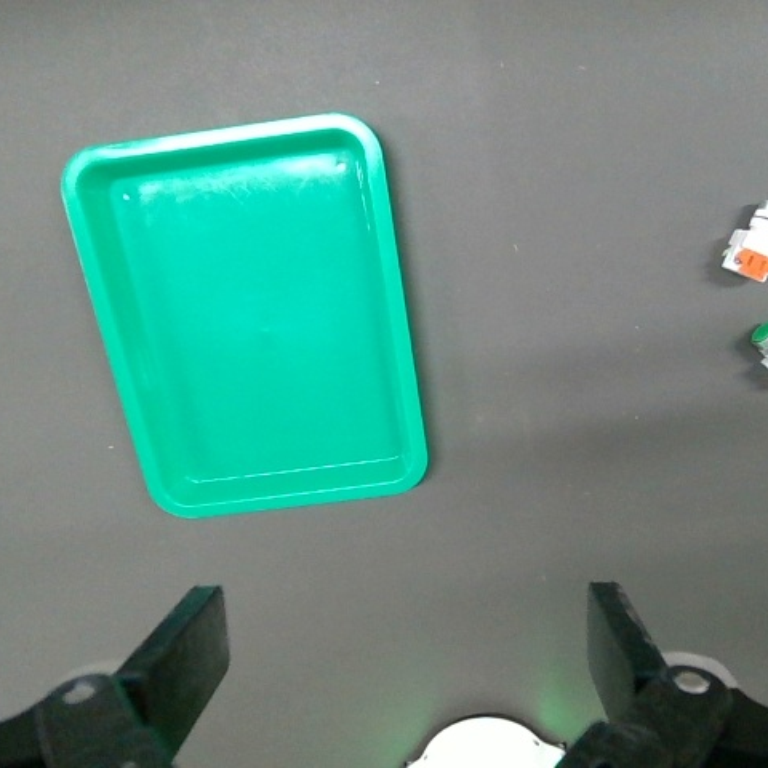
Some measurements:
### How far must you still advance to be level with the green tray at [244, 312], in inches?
I'd say 15.8 in.

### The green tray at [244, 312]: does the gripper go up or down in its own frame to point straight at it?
Go up.

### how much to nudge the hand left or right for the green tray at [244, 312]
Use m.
0.173 m left or so.

